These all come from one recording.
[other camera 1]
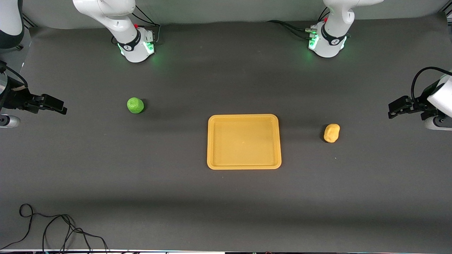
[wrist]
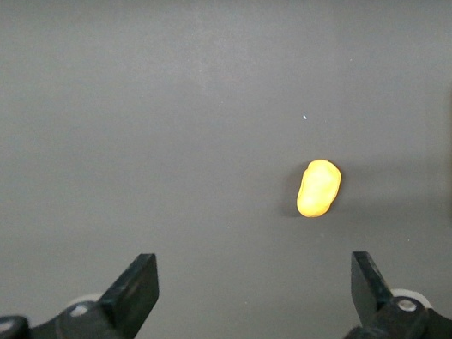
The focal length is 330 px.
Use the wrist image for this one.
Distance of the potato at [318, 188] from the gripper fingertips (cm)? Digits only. 34.3
